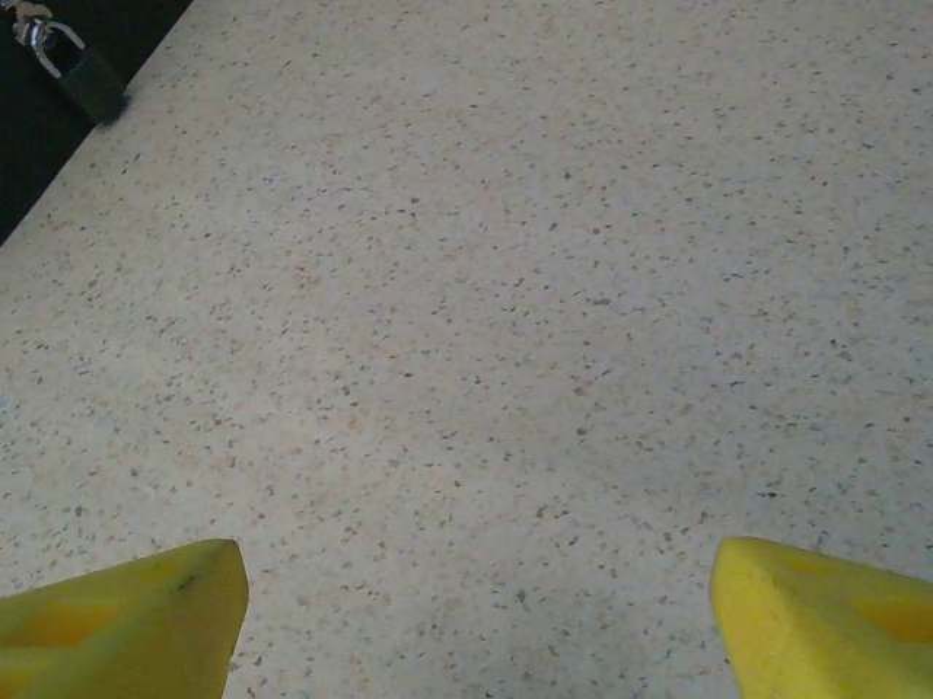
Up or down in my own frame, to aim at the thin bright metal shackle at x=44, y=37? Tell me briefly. Up, as the camera sees it.
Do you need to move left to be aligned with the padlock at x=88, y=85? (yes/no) yes
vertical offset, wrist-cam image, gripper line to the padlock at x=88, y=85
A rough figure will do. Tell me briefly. Approximately 7cm up.
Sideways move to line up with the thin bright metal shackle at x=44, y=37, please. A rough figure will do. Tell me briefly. About 22cm left, I think.
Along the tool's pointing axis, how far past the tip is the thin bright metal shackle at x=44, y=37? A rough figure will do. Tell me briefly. That'd be 27cm.
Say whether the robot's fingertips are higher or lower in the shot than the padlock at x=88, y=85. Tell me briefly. The robot's fingertips are lower in the shot.
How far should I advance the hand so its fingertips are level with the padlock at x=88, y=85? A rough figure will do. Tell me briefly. 28cm in the pointing direction.
